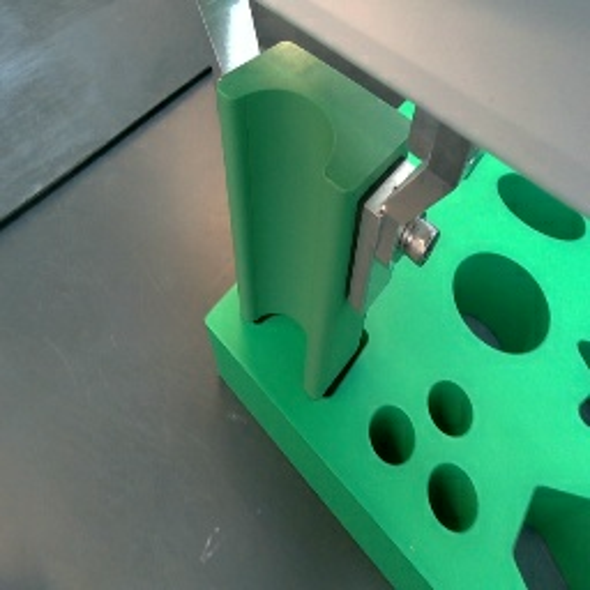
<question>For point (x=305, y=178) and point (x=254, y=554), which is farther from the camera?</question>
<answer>Point (x=254, y=554)</answer>
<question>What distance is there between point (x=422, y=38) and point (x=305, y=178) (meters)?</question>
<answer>0.075 m</answer>
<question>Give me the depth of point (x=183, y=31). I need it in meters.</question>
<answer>0.382 m</answer>
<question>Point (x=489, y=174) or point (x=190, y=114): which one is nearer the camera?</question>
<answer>Point (x=489, y=174)</answer>
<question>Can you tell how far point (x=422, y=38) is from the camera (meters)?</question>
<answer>0.068 m</answer>
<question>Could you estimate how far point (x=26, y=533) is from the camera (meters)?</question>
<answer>0.198 m</answer>
